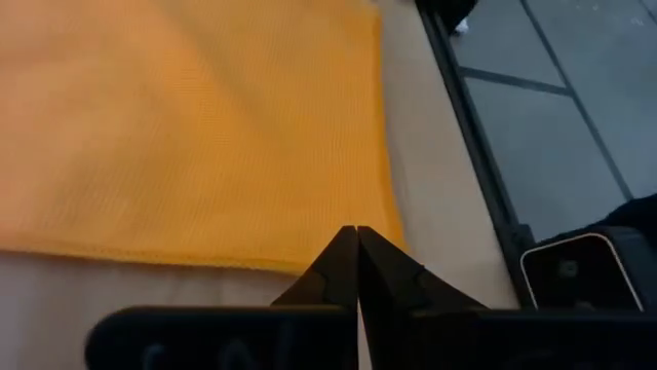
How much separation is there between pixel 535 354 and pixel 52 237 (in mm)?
160

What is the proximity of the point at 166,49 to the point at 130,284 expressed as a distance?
0.126 meters

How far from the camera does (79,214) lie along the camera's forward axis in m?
0.135

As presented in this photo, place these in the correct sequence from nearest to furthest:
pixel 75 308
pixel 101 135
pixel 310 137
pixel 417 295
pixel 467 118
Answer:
pixel 417 295 < pixel 75 308 < pixel 101 135 < pixel 310 137 < pixel 467 118

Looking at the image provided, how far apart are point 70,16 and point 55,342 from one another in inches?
6.30

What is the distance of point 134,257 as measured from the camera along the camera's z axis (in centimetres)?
13.4

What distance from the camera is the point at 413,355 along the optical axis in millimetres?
56

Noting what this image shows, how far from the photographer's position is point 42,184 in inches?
5.34

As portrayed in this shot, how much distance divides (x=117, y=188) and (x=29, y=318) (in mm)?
55

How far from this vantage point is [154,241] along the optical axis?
5.50 inches

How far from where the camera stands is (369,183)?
191 millimetres

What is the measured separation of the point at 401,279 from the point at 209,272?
3.97 inches

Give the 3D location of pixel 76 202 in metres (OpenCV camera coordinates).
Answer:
(-0.105, 0.006, 0.136)

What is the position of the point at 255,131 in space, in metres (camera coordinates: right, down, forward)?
(-0.041, -0.031, 0.180)

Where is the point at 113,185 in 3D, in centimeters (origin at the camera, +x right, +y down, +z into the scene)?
(-9.5, -0.1, 14.3)

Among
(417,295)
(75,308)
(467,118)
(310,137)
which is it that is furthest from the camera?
(467,118)

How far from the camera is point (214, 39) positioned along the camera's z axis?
19.8 centimetres

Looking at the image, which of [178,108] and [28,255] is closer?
[28,255]

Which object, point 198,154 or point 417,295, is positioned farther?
point 198,154

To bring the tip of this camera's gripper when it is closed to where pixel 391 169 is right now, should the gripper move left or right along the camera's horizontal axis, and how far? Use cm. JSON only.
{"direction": "right", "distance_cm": 2.7}

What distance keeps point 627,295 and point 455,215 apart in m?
0.088

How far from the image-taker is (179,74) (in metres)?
0.179

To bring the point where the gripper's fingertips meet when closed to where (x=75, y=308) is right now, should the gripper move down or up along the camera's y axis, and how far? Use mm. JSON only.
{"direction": "down", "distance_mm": 26}

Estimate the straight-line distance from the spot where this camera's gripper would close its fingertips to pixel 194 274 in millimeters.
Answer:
77

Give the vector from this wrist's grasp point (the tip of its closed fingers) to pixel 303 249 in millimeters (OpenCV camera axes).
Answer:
(-24, 10, 51)

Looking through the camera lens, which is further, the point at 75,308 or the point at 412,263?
the point at 75,308

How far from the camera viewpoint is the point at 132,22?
184 mm
